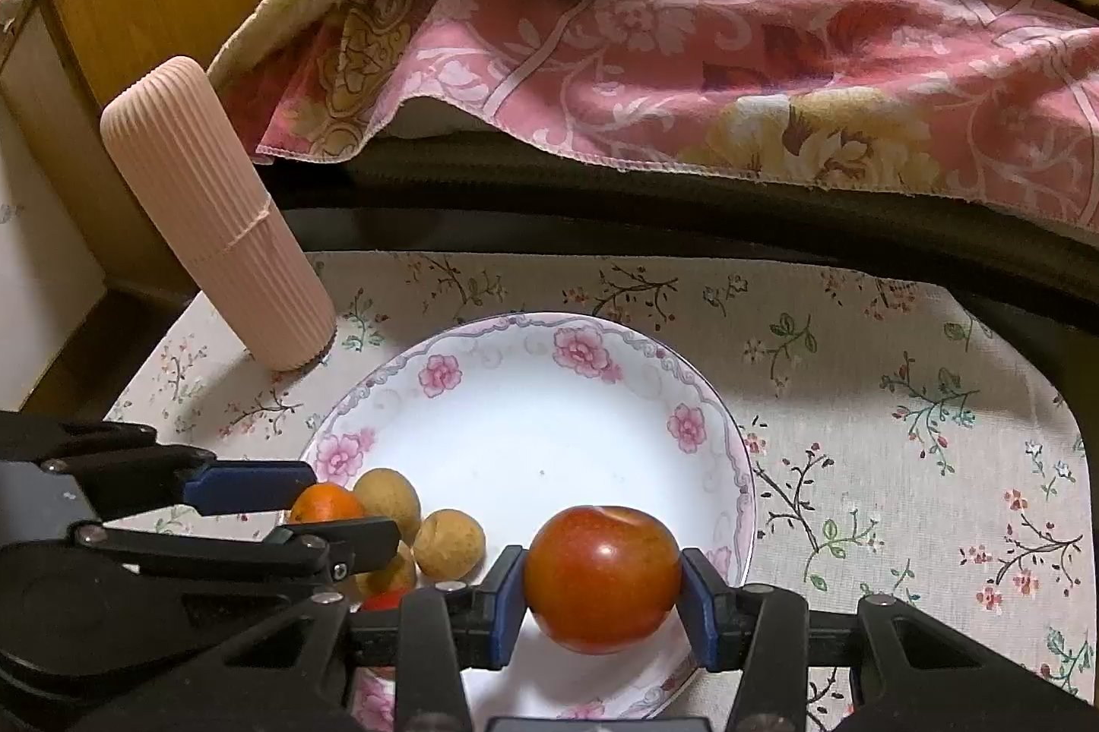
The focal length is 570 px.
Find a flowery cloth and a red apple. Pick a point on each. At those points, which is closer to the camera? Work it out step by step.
Flowery cloth: at (920, 465), depth ≈ 20.5 cm
Red apple: at (603, 568), depth ≈ 12.1 cm
Depths: 12.1 < 20.5
Closer: red apple
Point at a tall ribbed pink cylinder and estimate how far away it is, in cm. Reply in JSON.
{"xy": [172, 143], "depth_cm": 16.9}
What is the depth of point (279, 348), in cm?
27.9
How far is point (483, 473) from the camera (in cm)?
23.1
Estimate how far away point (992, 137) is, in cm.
14.8
